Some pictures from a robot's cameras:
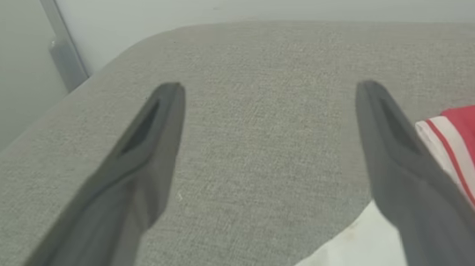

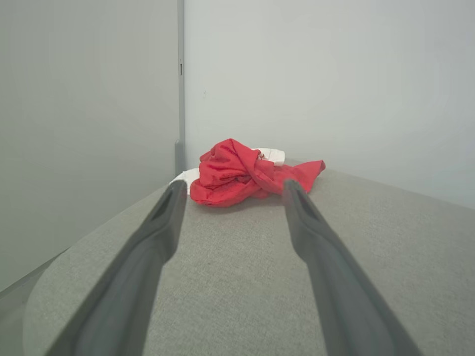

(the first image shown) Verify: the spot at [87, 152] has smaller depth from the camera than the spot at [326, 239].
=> nope
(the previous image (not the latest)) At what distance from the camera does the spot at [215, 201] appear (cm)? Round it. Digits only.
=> 26
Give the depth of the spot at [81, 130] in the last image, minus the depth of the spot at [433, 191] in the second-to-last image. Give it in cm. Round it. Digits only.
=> 52
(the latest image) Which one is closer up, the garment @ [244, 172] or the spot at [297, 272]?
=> spot at [297, 272]
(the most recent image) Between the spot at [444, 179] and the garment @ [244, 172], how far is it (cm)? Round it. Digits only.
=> 58
